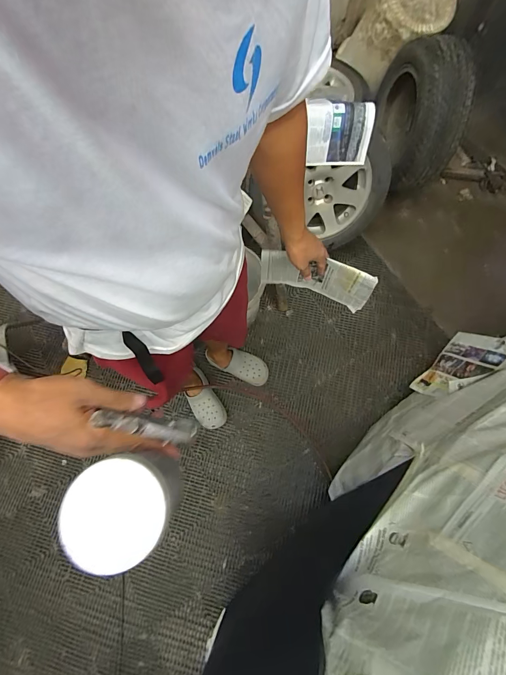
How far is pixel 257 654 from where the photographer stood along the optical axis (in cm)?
101.8

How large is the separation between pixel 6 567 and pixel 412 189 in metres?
2.45

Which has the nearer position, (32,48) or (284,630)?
(32,48)

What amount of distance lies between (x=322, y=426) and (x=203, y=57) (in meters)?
1.27

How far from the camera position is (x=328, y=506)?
120.1 cm

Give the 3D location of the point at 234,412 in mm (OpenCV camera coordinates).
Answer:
(-80, 314, 1342)

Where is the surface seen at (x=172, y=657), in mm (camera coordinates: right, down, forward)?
(-277, 1079, 1095)

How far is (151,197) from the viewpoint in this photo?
0.25 m

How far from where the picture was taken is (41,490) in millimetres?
1250

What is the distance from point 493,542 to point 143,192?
0.58 metres

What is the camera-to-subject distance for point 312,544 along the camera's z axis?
1.16m

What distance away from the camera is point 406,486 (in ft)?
2.00

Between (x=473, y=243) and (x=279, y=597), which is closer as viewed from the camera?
(x=279, y=597)

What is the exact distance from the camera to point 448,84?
1149 mm

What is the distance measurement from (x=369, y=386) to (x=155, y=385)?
98.9cm

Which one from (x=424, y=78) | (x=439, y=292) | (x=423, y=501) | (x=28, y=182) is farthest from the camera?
(x=439, y=292)

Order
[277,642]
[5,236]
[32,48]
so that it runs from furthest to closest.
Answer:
[277,642] → [5,236] → [32,48]

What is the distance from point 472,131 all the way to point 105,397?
84.33 inches

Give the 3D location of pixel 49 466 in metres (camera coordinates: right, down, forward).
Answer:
(-0.834, 0.525, 1.281)

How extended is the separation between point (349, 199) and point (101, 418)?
1.33m

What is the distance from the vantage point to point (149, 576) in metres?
1.17

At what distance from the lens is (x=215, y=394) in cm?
133.3

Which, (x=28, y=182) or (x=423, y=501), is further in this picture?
(x=423, y=501)
